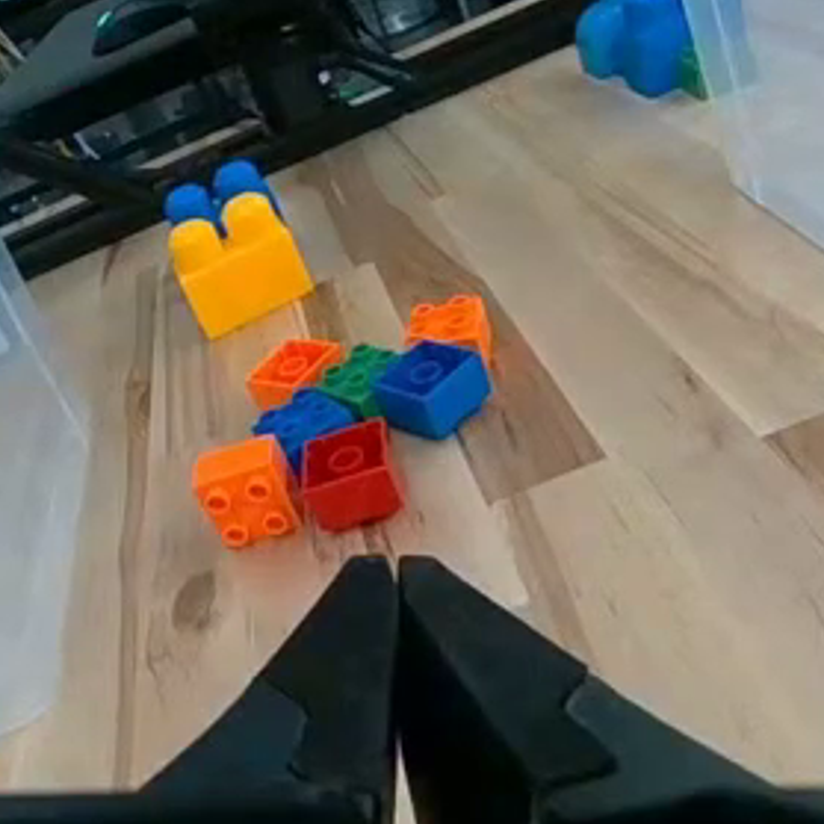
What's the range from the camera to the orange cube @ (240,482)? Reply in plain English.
The distance from the camera to the orange cube @ (240,482) is 34.7 cm.

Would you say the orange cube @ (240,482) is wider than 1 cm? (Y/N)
Y

